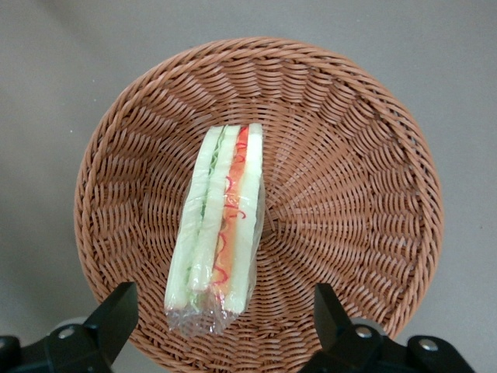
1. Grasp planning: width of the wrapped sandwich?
2.1 inches
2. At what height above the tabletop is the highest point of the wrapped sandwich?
5.2 inches
